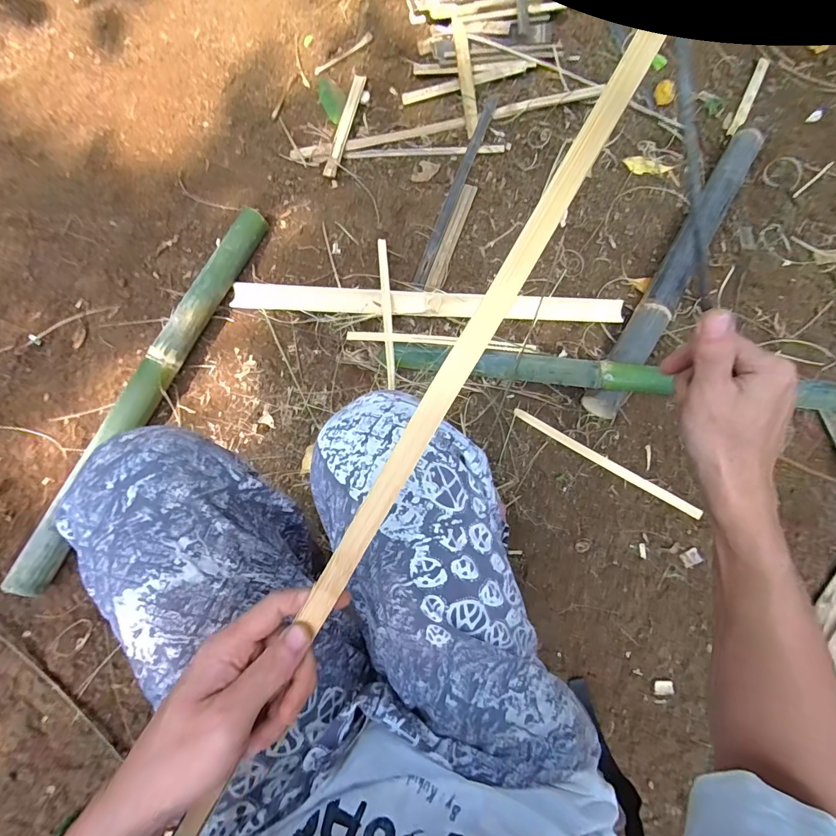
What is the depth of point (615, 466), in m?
0.76
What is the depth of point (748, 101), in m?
0.98
